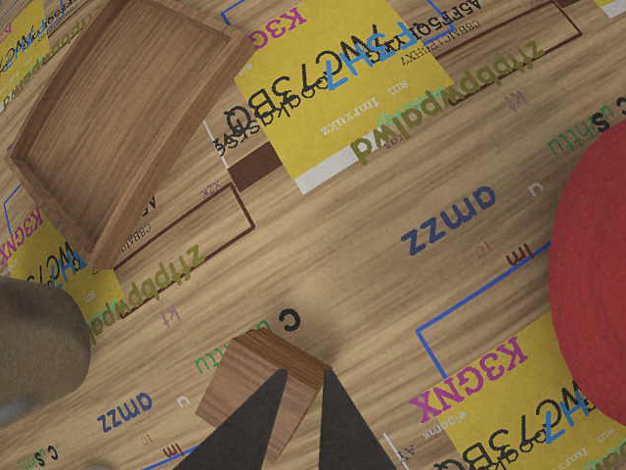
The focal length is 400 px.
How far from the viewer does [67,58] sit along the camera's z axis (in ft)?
0.651

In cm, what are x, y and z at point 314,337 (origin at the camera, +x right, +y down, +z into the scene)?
(0.0, 4.3, 16.7)

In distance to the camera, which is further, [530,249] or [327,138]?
[327,138]

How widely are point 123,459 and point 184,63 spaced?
0.706 feet

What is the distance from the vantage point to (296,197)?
0.175 meters

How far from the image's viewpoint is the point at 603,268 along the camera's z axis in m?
0.139

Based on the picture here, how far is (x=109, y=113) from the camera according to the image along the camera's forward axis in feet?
0.655

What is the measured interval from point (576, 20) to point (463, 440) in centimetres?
21.3

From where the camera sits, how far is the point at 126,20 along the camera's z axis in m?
0.207

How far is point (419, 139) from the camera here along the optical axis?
0.544ft

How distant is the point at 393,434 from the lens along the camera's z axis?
0.511 ft

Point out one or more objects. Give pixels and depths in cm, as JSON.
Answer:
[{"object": "cup", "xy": [3, 352], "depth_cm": 12.7}, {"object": "block", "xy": [254, 368], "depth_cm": 13.5}, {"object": "tray", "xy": [121, 117], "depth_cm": 19.7}]

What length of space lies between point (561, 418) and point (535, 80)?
155mm

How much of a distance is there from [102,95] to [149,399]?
0.168 metres

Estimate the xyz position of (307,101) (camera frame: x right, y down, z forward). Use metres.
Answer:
(-0.003, -0.061, 0.178)

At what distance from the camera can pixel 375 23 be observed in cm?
17.6
